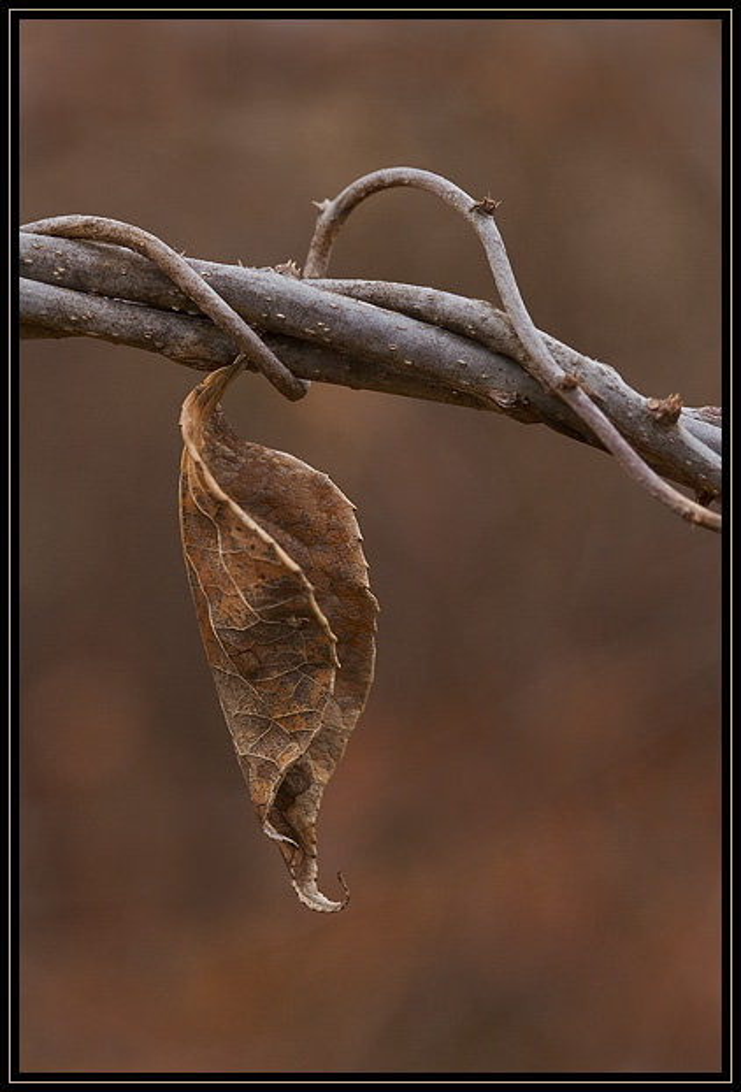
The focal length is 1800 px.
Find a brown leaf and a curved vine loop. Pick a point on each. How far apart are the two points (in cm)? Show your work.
Brown leaf: pixel (276, 618), depth ≈ 18.5 cm
Curved vine loop: pixel (511, 308), depth ≈ 18.3 cm
Gap across the image ≈ 4.0 cm
Depth gap = 18.5 - 18.3 = 0.2 cm
Distance = √(gap across the image² + depth gap²) = √(4.0² + 0.2²) = 4.0 cm
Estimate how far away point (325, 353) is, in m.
0.190
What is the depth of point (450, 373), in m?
0.188
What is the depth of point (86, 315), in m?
0.186
